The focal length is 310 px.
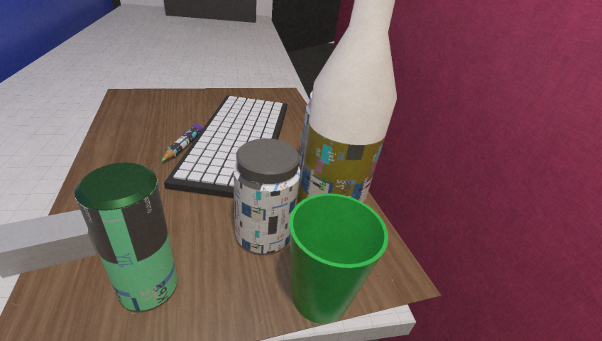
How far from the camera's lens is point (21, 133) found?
488 mm

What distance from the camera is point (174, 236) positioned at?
1.171 feet

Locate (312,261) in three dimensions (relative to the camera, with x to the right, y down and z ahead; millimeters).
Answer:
(8, 68, 232)

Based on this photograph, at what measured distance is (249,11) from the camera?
50.45 inches

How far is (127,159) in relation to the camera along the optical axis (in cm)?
46.3

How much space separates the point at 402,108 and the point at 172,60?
0.685m

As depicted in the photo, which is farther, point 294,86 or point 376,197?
point 376,197

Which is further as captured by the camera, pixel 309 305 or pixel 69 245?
pixel 69 245

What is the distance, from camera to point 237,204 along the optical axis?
0.321 m

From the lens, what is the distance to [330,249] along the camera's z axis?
319mm

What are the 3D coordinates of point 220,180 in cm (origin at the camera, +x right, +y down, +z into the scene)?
(-11.0, 1.3, 42.2)

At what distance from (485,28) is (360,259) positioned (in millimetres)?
614

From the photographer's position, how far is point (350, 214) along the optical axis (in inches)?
11.52

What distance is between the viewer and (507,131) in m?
0.598

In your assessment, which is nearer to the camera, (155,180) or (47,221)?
(155,180)

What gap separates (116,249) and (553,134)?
0.633 m

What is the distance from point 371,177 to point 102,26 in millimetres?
1111
